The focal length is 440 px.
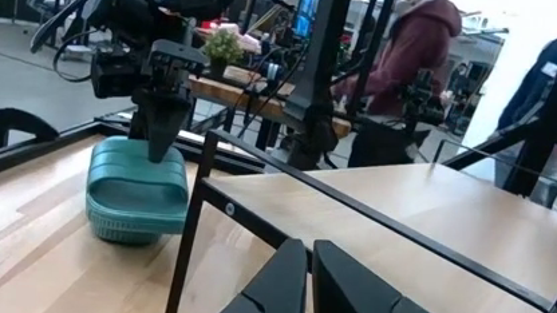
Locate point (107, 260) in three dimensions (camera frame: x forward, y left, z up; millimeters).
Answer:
(431, 173, -105)

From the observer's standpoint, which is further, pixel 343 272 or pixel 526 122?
pixel 526 122

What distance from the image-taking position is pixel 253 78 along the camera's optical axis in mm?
1830

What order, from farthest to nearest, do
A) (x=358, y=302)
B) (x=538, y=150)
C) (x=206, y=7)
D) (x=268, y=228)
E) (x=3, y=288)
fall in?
1. (x=538, y=150)
2. (x=206, y=7)
3. (x=3, y=288)
4. (x=268, y=228)
5. (x=358, y=302)

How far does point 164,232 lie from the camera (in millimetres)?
462

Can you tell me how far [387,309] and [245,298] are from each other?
0.076ft

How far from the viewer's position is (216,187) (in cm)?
28.0

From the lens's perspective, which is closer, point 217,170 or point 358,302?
point 358,302

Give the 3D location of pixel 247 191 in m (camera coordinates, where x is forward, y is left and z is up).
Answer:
(0.287, 0.021, -0.024)

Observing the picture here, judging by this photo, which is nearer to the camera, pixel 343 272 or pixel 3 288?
pixel 343 272

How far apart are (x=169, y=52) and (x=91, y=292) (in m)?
0.27

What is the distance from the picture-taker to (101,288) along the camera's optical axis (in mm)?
387

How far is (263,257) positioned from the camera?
27.9 centimetres

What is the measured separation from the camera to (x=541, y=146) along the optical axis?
0.69m

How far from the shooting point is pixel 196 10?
55.1 centimetres

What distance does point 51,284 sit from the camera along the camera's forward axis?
372mm

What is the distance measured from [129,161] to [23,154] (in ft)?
0.66

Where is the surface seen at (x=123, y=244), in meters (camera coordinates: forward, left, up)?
(0.466, 0.169, -0.096)

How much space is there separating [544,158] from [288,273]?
0.74 metres

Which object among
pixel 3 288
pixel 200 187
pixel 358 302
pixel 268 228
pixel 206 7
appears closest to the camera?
pixel 358 302

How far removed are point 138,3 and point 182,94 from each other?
11.3 centimetres

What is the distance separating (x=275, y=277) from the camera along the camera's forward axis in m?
0.08

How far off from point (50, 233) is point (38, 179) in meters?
0.14
